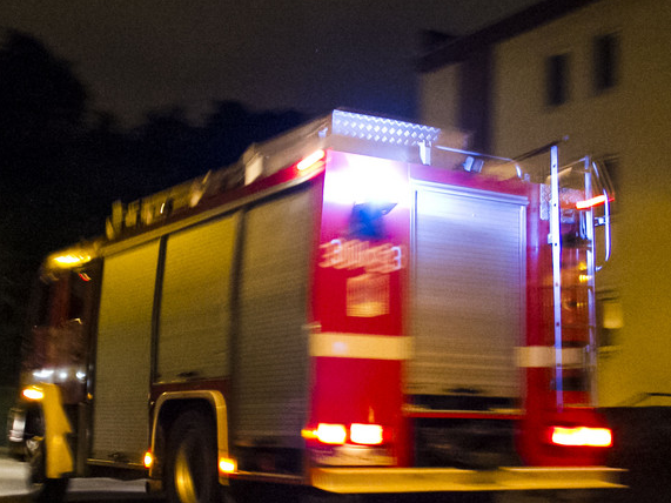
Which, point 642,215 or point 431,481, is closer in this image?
point 431,481

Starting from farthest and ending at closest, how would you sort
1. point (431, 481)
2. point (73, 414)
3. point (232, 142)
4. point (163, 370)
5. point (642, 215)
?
point (232, 142)
point (642, 215)
point (73, 414)
point (163, 370)
point (431, 481)

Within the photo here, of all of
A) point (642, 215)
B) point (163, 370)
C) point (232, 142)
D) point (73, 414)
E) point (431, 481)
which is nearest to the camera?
point (431, 481)

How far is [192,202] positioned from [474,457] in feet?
12.5

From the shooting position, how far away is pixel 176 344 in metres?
11.5

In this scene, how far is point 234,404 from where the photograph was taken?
10.2m

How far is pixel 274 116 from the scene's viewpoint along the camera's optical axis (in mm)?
52824

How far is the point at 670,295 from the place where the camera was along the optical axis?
21764mm

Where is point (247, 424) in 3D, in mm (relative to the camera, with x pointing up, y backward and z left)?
(-1405, -9933, 714)

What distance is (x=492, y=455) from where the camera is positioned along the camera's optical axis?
980 centimetres

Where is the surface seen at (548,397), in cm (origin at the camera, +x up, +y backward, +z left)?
(-121, -1013, -176)

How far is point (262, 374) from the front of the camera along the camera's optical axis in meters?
9.79

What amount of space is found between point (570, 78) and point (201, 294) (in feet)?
48.5

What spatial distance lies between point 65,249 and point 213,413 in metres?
4.82

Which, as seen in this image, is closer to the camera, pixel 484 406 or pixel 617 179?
pixel 484 406

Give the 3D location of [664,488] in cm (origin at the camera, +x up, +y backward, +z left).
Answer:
(-239, -1228, -331)

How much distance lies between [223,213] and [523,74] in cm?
1556

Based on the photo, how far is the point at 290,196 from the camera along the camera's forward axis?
9756mm

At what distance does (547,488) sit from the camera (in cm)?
971

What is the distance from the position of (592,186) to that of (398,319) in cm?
228

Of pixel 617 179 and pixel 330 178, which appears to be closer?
pixel 330 178

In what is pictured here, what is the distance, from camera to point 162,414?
1157cm

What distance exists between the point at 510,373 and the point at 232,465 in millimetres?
2422
